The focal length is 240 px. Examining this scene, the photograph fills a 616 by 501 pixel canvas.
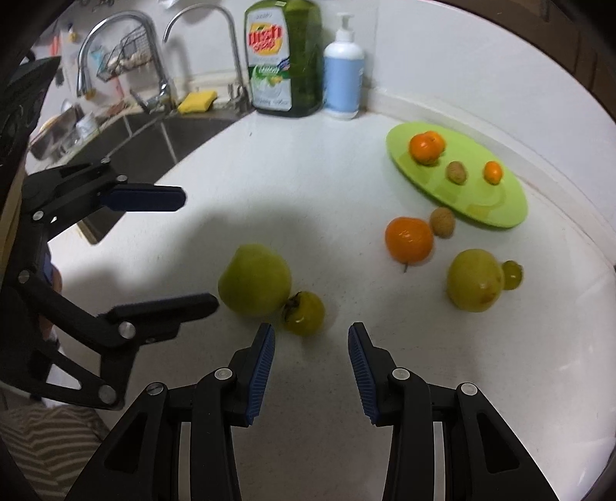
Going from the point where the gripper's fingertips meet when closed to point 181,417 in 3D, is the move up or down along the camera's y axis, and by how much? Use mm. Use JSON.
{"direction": "down", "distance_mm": 17}

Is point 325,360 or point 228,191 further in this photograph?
point 228,191

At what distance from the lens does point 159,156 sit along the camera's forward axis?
1.155 ft

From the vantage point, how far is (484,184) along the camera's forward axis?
25.3 cm

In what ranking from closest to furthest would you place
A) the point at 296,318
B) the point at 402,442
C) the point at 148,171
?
the point at 402,442 → the point at 296,318 → the point at 148,171

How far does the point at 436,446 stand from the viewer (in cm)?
11.5

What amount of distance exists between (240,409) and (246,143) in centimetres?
32.5

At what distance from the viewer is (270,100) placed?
1.021 ft

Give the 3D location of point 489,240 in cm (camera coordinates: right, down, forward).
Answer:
(19.6, -2.7, 20.8)

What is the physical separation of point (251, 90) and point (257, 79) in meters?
0.033

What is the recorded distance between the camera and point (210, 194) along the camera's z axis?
240 millimetres

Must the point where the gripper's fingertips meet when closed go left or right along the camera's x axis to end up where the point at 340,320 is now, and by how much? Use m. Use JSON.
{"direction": "right", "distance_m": 0.020}

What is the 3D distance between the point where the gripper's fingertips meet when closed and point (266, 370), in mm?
43

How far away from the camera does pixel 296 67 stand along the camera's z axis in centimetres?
25.5

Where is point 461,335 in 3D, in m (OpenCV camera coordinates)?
(0.121, 0.057, 0.158)

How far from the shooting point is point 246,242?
205 millimetres

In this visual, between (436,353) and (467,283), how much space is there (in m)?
0.057

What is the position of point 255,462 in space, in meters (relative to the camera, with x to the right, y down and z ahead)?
(-0.037, 0.131, 0.114)

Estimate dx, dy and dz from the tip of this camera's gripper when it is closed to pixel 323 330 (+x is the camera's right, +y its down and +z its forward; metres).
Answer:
(0.007, 0.010, 0.035)

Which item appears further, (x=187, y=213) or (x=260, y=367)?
(x=187, y=213)

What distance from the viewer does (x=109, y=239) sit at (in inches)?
8.36

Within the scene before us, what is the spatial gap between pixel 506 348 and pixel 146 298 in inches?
12.83

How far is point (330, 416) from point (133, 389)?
0.157m

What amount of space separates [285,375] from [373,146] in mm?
295

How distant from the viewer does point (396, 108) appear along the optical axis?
0.331 m

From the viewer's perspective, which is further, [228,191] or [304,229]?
[228,191]

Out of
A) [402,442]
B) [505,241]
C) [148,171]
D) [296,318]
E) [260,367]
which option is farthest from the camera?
[148,171]
